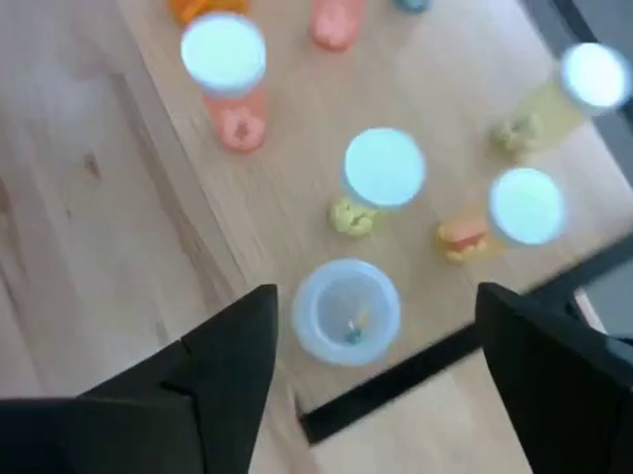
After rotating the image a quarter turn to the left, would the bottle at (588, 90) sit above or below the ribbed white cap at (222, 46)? Above.
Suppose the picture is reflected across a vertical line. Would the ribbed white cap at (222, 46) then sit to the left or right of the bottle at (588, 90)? Right.
